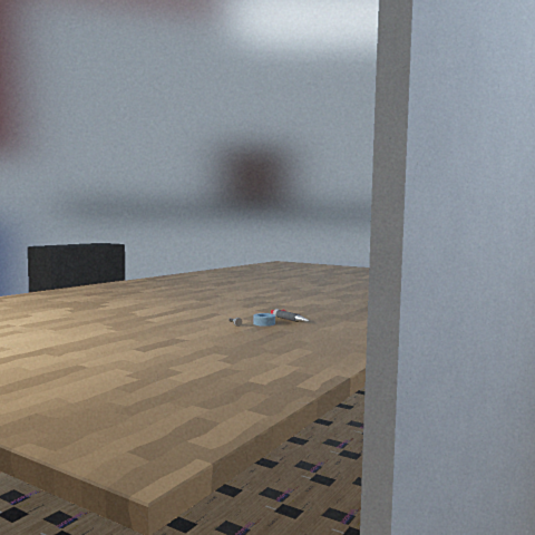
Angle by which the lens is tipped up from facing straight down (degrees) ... 84
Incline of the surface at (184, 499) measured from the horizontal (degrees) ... 90
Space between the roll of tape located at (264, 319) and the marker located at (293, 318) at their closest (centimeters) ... 3.8
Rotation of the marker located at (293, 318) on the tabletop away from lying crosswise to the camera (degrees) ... 50
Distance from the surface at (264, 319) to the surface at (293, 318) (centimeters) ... 7.8
